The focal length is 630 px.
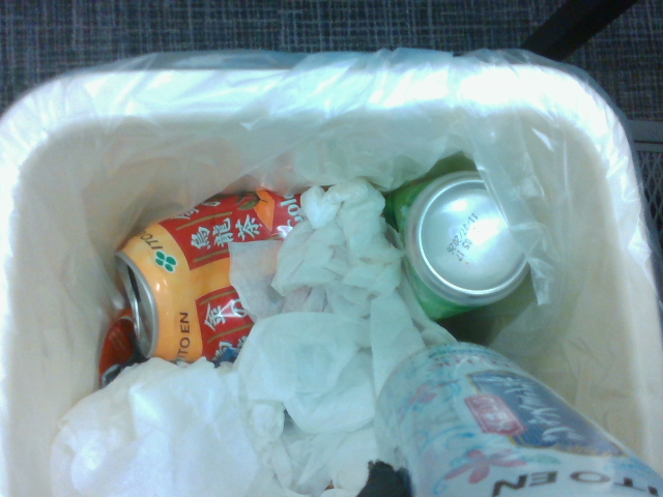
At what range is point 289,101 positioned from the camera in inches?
8.31

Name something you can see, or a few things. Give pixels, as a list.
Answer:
- green can (466,249)
- orange can (198,290)
- silver-white can (497,425)
- bin (32,207)
